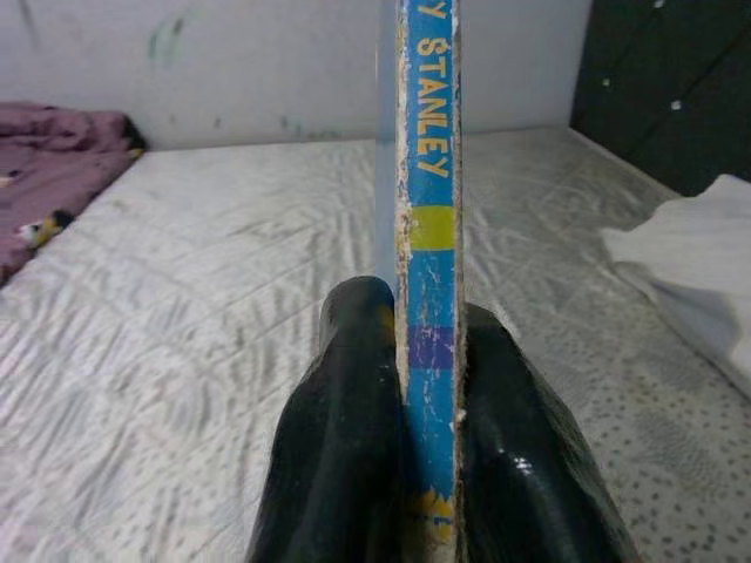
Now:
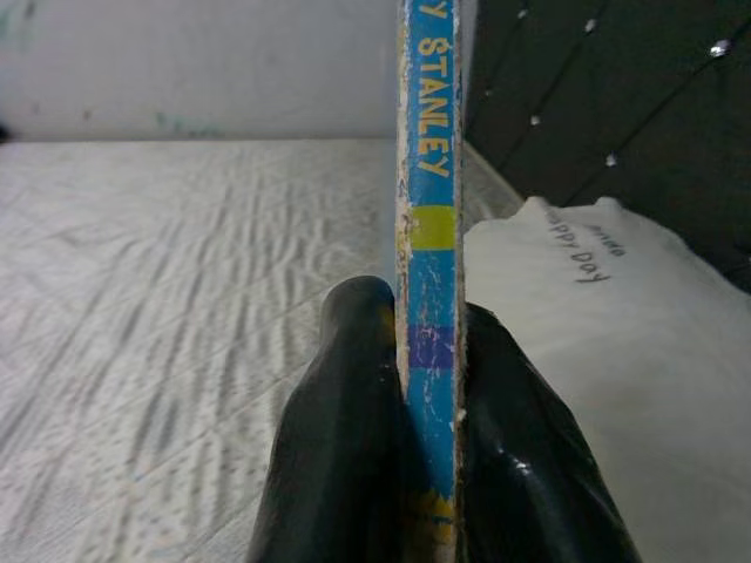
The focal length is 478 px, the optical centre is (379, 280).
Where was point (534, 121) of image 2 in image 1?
[676, 106]
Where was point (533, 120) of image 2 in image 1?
[674, 105]
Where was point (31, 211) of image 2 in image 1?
[206, 210]
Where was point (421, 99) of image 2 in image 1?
moved
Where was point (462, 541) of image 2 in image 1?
on the gripper
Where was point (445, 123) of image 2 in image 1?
moved
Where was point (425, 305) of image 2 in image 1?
moved
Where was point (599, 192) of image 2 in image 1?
out of view
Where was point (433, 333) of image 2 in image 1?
moved
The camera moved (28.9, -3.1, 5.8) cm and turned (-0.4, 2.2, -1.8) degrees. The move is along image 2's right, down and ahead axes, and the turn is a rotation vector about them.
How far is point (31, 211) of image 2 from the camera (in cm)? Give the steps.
Same point in image 1: (206, 210)
Lens distortion: small
Without the rotation = (206, 210) rotated by (0.4, -2.2, 1.8) degrees = (187, 200)
Disparity in x = 187 - 31 = 156 px
Pixels from centre = 187 - 379 = -192 px
Depth = (focal length × move right - pixels from centre × move ahead) / disparity = (478 × 28.9 - (-192) × 5.8) / 156 = (13814.2 - (-1113.6)) / 156 = 14927.8 / 156 = 95.7 cm
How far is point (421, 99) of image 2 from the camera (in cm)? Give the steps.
Same point in image 1: it moved, so can't triangulate
Depth by eye ≈ 7.1 cm
